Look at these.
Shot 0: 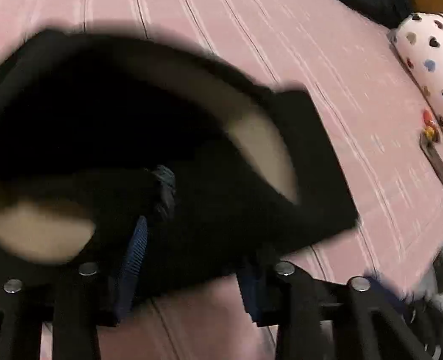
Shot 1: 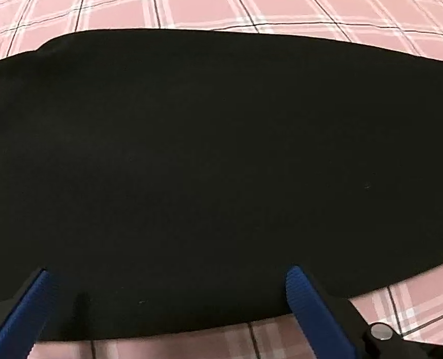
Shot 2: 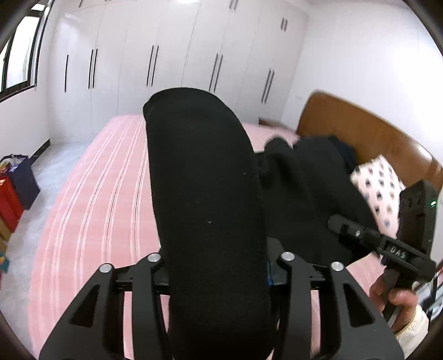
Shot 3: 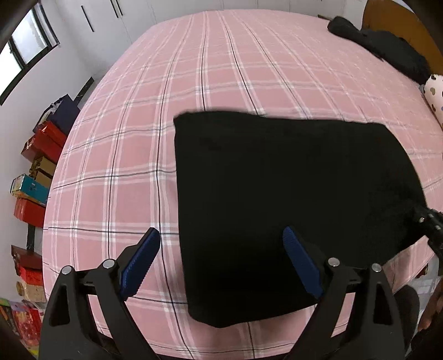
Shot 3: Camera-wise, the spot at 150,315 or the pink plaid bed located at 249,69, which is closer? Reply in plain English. Measured from the camera, the closer of the spot at 150,315 and the pink plaid bed located at 249,69 is the spot at 150,315.
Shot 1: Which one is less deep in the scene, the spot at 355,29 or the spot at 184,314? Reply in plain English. Of the two, the spot at 355,29 and the spot at 184,314, the one nearest the camera is the spot at 184,314.
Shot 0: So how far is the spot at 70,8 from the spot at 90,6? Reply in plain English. A string stretched from the spot at 70,8 to the spot at 90,6 would measure 2.9 cm.
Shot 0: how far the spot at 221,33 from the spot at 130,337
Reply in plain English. The 3D distance between the spot at 221,33 and the spot at 130,337 comes to 33.5 cm.
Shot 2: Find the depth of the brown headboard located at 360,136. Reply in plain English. The brown headboard located at 360,136 appears at a camera distance of 123.4 cm.
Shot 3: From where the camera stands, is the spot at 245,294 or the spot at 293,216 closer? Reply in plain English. Between the spot at 245,294 and the spot at 293,216, the one closer to the camera is the spot at 245,294.
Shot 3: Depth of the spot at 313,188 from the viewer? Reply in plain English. In camera coordinates, the spot at 313,188 has a depth of 16.0 cm.
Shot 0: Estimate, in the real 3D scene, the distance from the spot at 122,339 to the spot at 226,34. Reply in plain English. Going straight from the spot at 122,339 to the spot at 226,34 covers 34.0 cm.
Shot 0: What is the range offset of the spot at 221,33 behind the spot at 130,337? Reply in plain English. Taking the spot at 130,337 as the reference, the spot at 221,33 is farther away by 15.4 cm.
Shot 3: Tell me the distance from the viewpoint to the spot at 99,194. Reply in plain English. The distance from the camera to the spot at 99,194 is 20.4 cm.
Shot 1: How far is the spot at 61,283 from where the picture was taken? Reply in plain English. The estimated depth of the spot at 61,283 from the camera is 15.2 cm.
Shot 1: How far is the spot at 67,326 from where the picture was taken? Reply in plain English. From the look of it, the spot at 67,326 is 14.3 cm from the camera.
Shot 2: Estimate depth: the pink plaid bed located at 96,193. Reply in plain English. The pink plaid bed located at 96,193 has a depth from the camera of 44.0 cm.
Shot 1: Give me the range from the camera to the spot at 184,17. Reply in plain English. The z-distance from the camera to the spot at 184,17 is 28.7 cm.
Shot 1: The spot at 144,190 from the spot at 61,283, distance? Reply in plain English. The distance of the spot at 144,190 from the spot at 61,283 is about 7.2 cm.
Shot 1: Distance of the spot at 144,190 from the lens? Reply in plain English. The camera is separated from the spot at 144,190 by 17.6 cm.
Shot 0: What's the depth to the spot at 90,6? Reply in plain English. From the look of it, the spot at 90,6 is 24.7 cm from the camera.
